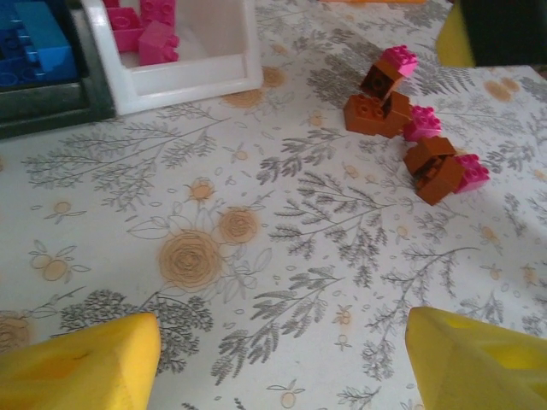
Q1. For a person standing opposite the camera and facing it, which side of the orange-brown brick at (x=430, y=149) is the pink lego at (x=158, y=43) on from their point of view, right or left?
A1. Right

Q2. To move the view from the pink brick at (x=397, y=55) over to the pink lego at (x=158, y=43), should the frame pan left or right?
A2. Left

Q3. To remove the orange-brown brick at (x=430, y=149) from the shot by discarding one half, right or left, which half goes?
A3. Right

